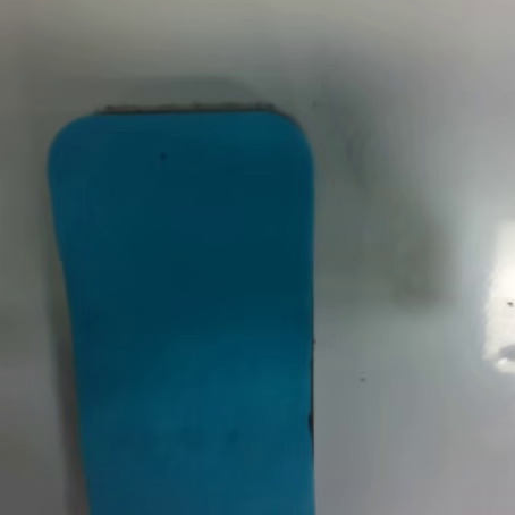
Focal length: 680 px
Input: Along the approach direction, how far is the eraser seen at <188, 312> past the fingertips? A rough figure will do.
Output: approx. 1 inch
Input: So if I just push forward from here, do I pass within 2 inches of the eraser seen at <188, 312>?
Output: yep
